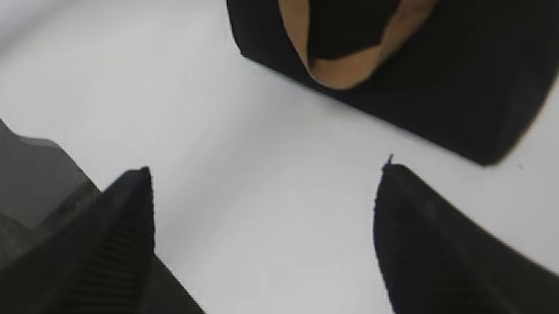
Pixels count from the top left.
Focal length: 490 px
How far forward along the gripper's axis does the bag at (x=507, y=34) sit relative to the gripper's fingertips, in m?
0.167 m
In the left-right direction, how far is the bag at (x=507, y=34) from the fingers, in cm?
right 14.0 cm
